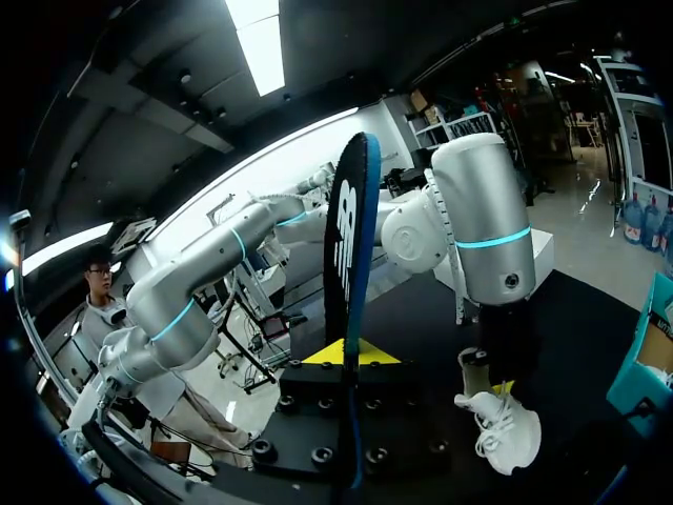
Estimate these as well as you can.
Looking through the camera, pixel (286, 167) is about 422 cm away.
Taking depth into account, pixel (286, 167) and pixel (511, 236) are 472 cm apart.
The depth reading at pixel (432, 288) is 81 cm.
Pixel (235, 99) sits 259 cm from the camera.
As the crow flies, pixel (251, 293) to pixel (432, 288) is 176 cm.
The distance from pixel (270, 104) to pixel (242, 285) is 381 cm.
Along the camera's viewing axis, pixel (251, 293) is 199 cm out.
